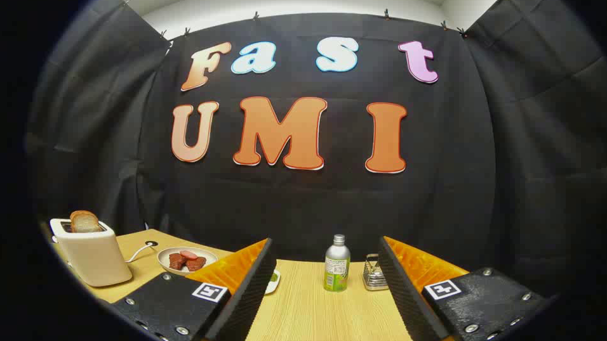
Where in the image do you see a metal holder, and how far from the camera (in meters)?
[373,275], 0.473 meters

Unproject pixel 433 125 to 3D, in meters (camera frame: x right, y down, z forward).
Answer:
(0.555, -0.214, 0.747)

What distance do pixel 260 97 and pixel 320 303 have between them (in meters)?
0.90

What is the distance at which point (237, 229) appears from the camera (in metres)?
0.86

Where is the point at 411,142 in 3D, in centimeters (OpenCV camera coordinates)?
(43.9, -12.5, 76.0)

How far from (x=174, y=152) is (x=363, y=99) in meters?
0.97

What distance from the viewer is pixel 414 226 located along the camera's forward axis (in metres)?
0.75

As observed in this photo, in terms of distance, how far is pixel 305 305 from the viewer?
40.2 centimetres

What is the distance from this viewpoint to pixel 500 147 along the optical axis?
60.6 centimetres

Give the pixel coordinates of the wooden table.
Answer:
(322, 319)

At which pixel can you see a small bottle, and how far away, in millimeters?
(336, 264), 465 millimeters

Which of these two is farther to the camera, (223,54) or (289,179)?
(223,54)

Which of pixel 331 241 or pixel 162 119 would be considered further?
pixel 162 119

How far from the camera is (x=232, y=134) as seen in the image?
0.88 m

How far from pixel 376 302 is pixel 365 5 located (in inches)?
66.74

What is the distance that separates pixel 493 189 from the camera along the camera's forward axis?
25.11 inches

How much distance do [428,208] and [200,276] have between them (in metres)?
0.89

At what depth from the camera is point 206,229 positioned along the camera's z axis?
2.966 ft

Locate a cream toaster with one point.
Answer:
(93, 255)

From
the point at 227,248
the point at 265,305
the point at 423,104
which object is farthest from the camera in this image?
the point at 227,248

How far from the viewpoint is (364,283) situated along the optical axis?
491 millimetres
